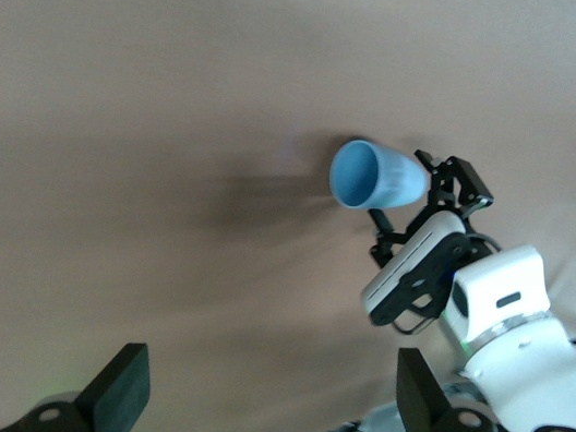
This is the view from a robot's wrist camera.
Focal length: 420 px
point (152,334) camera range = 528 millimetres.
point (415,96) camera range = 514 millimetres.
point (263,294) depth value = 582 millimetres.
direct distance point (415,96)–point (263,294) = 324 millimetres.
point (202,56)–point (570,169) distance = 751 millimetres.
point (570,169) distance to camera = 794 millimetres.
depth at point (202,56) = 375 millimetres.
